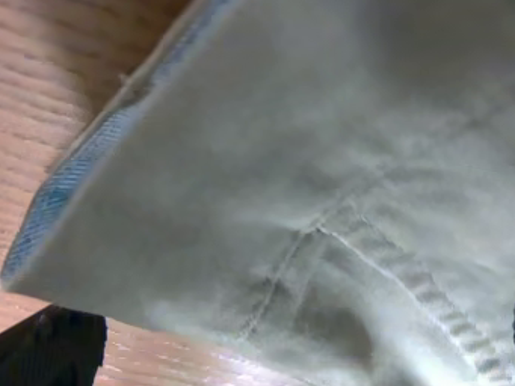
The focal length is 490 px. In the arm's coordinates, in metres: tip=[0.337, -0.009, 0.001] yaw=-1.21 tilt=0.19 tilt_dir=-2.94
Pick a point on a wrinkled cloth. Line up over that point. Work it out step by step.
Wrinkled cloth: pixel (450, 109)
Going straight down, the gripper lands at: (307, 314)
Error right in the picture ~ 0.021 m
Error up in the picture ~ 0.044 m
Picture right, in the arm's axes = (cos(yaw), sin(yaw)) = (cos(-1.21), sin(-1.21)) = (0.353, -0.936)
Picture up, in the arm's axes = (-sin(yaw), cos(yaw)) = (0.936, 0.353)
Move = error right * picture right + error up * picture up = 0.021 * (0.353, -0.936) + 0.044 * (0.936, 0.353) = (0.049, -0.004) m
Target = tip + move = (0.337, -0.009) + (0.049, -0.004) = (0.386, -0.013) m
Distance to move = sqrt(0.049**2 + (-0.004)**2) = 0.049 m
Lined up before moving (within 0.02 m)? 0.049 >= 0.02, so no
